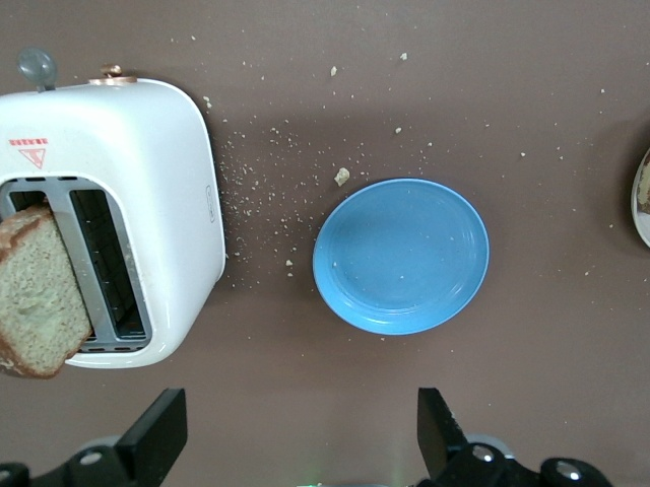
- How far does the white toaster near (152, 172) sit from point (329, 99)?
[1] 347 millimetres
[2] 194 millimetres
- 2
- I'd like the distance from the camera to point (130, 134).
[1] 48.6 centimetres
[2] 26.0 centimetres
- 2
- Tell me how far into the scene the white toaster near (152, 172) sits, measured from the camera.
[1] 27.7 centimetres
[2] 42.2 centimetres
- 1
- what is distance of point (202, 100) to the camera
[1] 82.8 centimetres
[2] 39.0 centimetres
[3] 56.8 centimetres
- 2
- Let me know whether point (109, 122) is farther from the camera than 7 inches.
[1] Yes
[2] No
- 1
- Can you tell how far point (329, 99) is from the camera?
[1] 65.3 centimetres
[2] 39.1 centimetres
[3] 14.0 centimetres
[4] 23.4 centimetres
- 2
